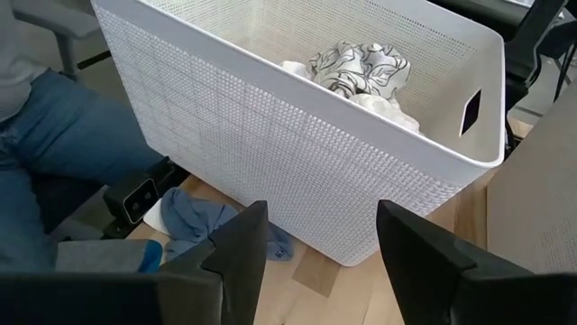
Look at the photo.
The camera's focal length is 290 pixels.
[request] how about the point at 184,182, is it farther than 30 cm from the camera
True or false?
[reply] True
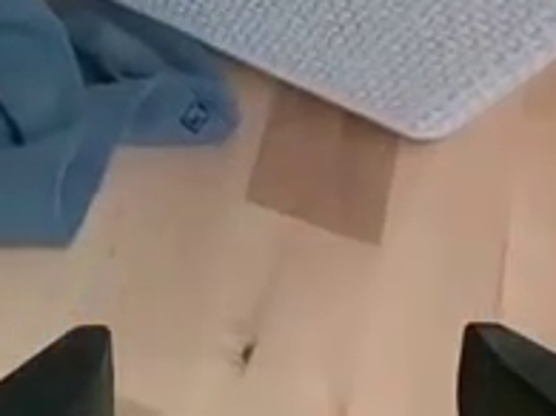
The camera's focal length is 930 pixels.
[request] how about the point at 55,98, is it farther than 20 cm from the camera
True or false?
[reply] True
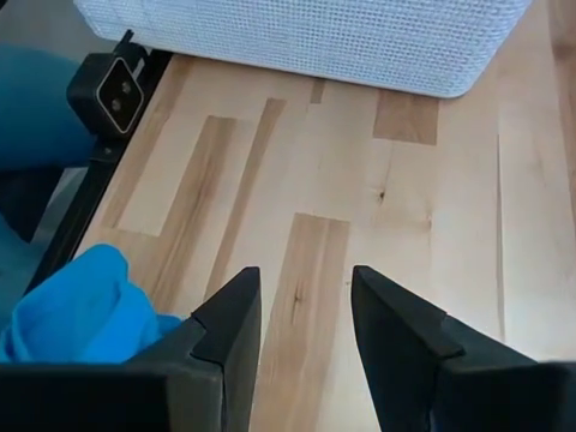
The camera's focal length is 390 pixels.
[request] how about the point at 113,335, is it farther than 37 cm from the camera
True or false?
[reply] False
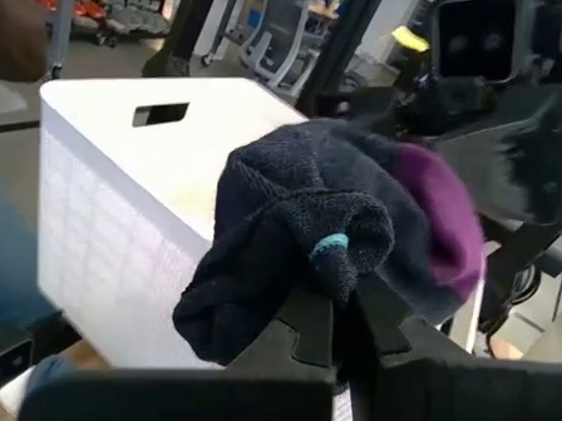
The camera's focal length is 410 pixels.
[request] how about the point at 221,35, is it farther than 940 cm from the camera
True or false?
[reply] False
